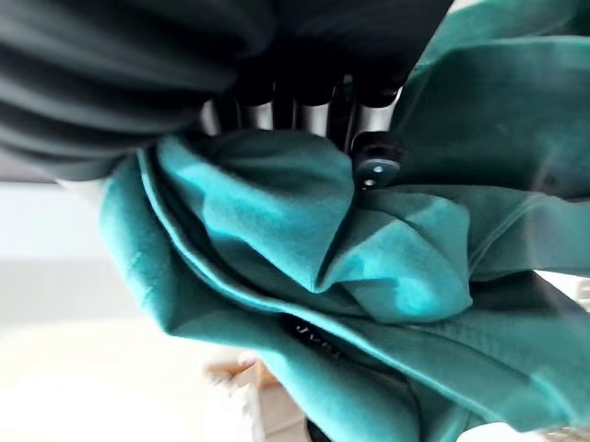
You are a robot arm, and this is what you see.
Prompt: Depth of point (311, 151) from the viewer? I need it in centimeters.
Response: 6.9

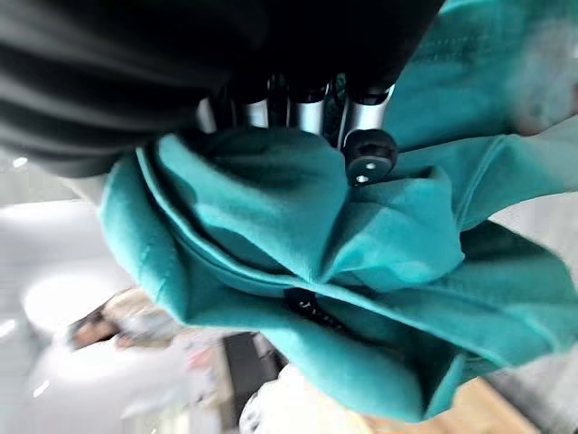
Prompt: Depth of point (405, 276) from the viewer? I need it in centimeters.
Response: 7.7

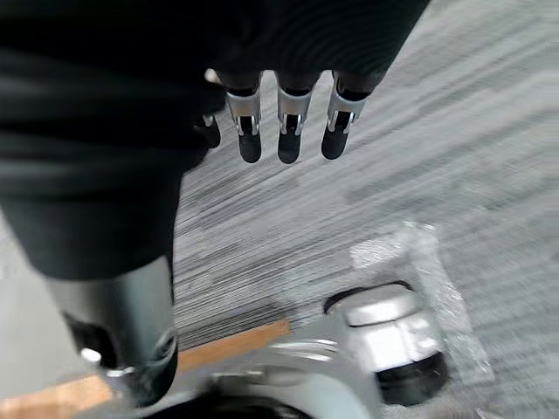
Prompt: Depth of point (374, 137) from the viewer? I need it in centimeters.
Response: 64.1

